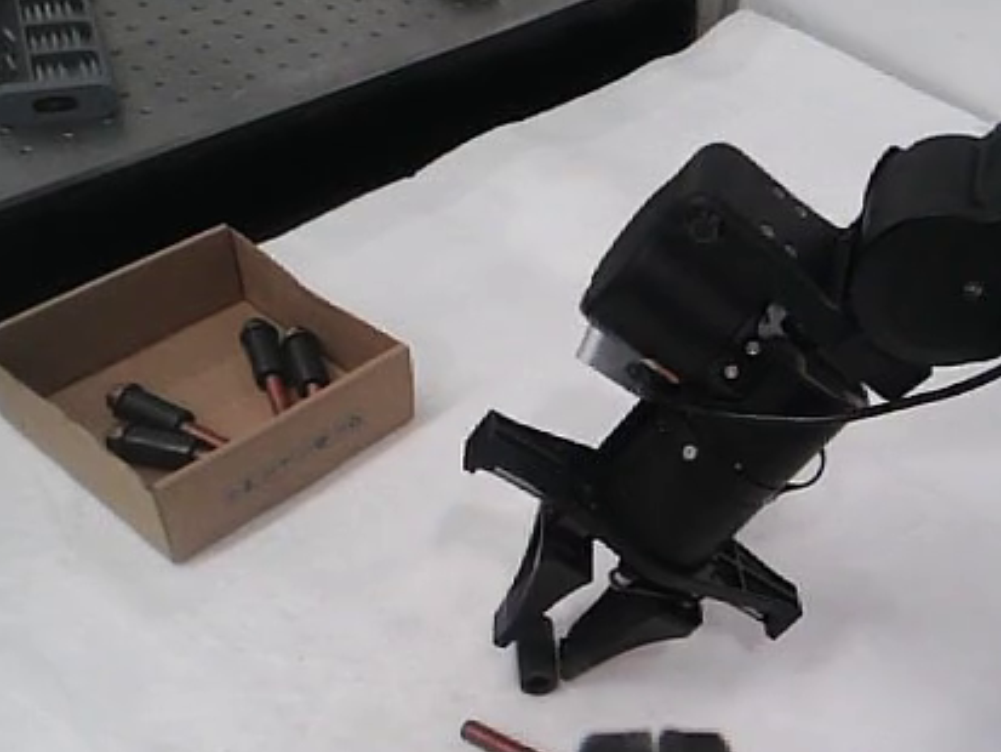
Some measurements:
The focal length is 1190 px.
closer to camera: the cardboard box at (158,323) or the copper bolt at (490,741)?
The copper bolt.
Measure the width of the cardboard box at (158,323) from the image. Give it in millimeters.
156 mm.
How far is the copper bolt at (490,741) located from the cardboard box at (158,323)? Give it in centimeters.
32.4 cm.
